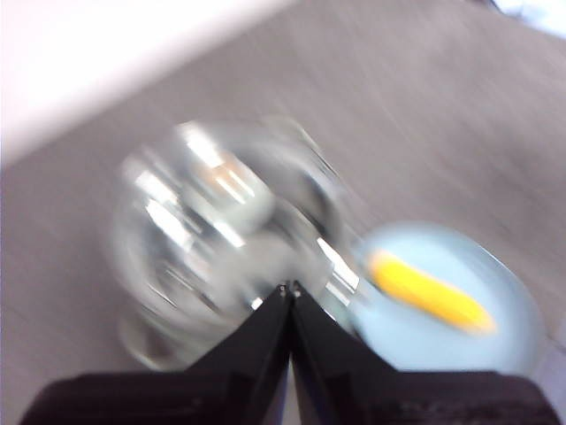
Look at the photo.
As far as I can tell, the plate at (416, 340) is 45.3cm from the camera.
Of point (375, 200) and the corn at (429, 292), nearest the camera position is the corn at (429, 292).
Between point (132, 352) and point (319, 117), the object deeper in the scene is point (319, 117).
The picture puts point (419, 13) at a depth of 87.8cm.
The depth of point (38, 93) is 67.8cm.
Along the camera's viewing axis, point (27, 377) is 46.2cm out.
